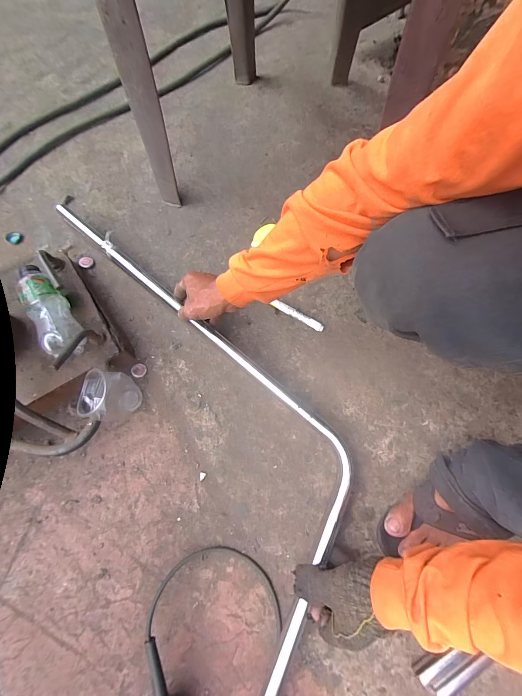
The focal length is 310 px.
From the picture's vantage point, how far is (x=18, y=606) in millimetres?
425

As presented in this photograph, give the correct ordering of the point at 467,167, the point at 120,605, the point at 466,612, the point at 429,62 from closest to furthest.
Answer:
the point at 467,167 → the point at 466,612 → the point at 429,62 → the point at 120,605

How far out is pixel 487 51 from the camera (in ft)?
0.586

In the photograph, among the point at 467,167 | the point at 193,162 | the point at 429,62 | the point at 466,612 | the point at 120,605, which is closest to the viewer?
the point at 467,167

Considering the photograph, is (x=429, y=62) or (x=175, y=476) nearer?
(x=429, y=62)

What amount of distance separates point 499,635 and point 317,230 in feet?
1.293

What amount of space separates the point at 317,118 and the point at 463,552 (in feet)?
2.715

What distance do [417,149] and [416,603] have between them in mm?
392

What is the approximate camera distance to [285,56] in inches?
30.13

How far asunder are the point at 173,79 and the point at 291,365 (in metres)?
0.762

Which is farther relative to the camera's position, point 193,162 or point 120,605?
point 193,162

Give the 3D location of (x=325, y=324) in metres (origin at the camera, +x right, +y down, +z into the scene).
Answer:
(0.117, -0.042, 0.557)

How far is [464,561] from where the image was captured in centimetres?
30.3

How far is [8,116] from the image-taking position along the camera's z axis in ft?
2.382

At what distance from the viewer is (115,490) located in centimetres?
47.9

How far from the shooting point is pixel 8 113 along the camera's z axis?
2.392 ft

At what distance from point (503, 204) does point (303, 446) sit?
395 millimetres

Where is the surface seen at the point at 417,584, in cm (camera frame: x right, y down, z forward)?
(15.3, 23.2, 30.2)

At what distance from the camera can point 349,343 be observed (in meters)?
0.548

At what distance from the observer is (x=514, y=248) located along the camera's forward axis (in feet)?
0.731

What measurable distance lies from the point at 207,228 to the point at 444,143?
1.592ft

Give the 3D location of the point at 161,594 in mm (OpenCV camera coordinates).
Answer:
(-141, 350, 437)

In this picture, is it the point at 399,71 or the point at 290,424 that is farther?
the point at 290,424
